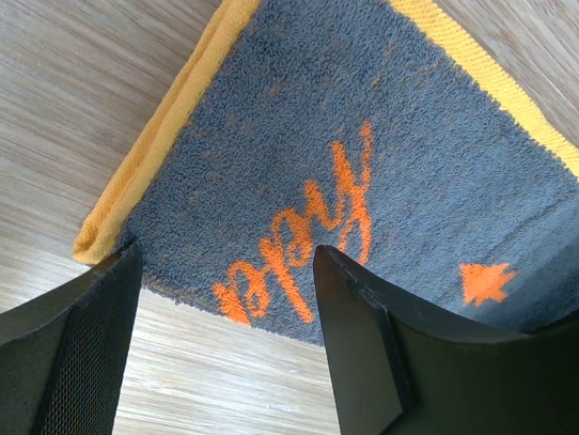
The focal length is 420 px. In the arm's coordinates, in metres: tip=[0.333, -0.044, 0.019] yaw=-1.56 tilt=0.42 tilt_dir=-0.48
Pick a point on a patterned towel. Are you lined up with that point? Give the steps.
Patterned towel: pixel (332, 113)
Spot straight below the gripper: (226, 241)
Offset right in the image ~ 0.036 m
Offset up in the image ~ 0.047 m
Image right, in the arm's axes = (cos(yaw), sin(yaw)) = (cos(-1.56), sin(-1.56)) = (0.011, -1.000)
Image up, in the arm's axes = (-sin(yaw), cos(yaw)) = (1.000, 0.011)
Move = offset right * image right + offset up * image up = 0.036 * (0.011, -1.000) + 0.047 * (1.000, 0.011) = (0.047, -0.035) m
Target = tip + move = (0.333, -0.044) + (0.047, -0.035) = (0.380, -0.079) m
Distance to move = sqrt(0.047**2 + (-0.035)**2) = 0.059 m
Lined up (within 0.02 m)? 0.059 >= 0.02, so no
